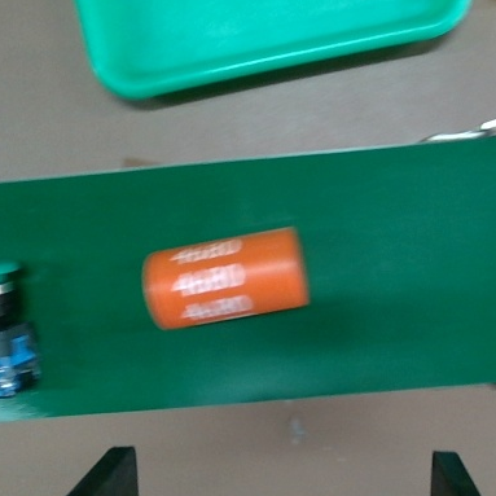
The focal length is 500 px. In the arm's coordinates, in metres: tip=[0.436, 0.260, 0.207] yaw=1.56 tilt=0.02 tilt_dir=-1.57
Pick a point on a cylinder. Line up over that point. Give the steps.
Cylinder: at (245, 275)
Going straight down, the gripper lands at: (306, 350)
Gap right in the picture ~ -0.028 m
Gap up in the picture ~ 0.053 m
Picture right, in the arm's axes = (cos(yaw), sin(yaw)) = (cos(1.56), sin(1.56)) = (0.011, 1.000)
Picture up, in the arm's axes = (-sin(yaw), cos(yaw)) = (-1.000, 0.011)
Move = gap right * picture right + gap up * picture up = -0.028 * (0.011, 1.000) + 0.053 * (-1.000, 0.011) = (-0.053, -0.027) m
Goal = tip + move = (0.436, 0.260) + (-0.053, -0.027) = (0.383, 0.233) m
Distance to move = sqrt((-0.053)**2 + (-0.027)**2) = 0.059 m
Lined up before moving (within 0.02 m)? 0.059 >= 0.02, so no
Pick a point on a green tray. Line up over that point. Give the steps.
Green tray: at (461, 258)
Going straight down, the gripper lands at: (306, 350)
Gap right in the picture ~ 0.094 m
Gap up in the picture ~ 0.056 m
Picture right, in the arm's axes = (cos(yaw), sin(yaw)) = (cos(1.56), sin(1.56)) = (0.011, 1.000)
Picture up, in the arm's axes = (-sin(yaw), cos(yaw)) = (-1.000, 0.011)
Move = gap right * picture right + gap up * picture up = 0.094 * (0.011, 1.000) + 0.056 * (-1.000, 0.011) = (-0.055, 0.095) m
Goal = tip + move = (0.436, 0.260) + (-0.055, 0.095) = (0.381, 0.355) m
Distance to move = sqrt((-0.055)**2 + 0.095**2) = 0.110 m
Lined up before moving (within 0.02 m)? 0.110 >= 0.02, so no
